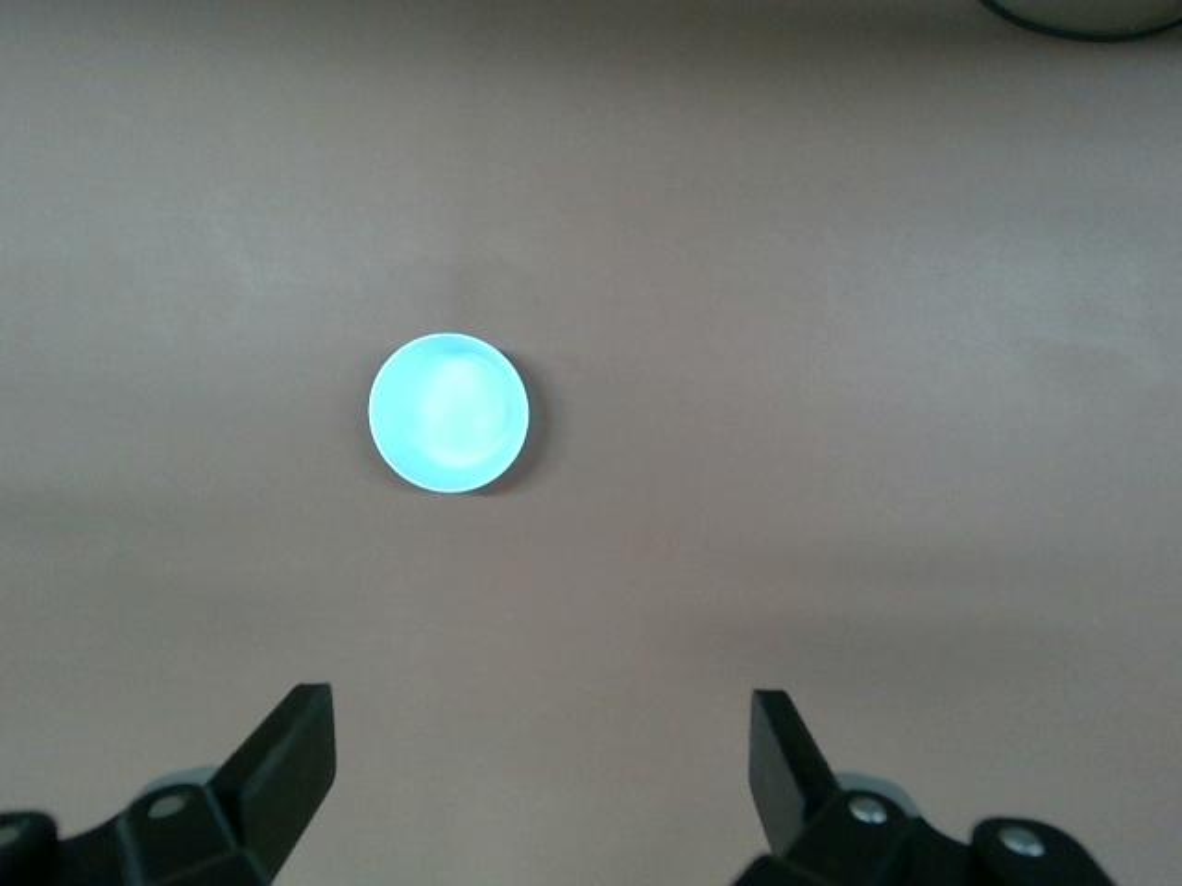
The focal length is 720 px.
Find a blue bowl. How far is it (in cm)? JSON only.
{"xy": [449, 405], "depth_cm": 57.2}
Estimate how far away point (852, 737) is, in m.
0.604
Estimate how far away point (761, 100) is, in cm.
55.5
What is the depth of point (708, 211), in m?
0.564
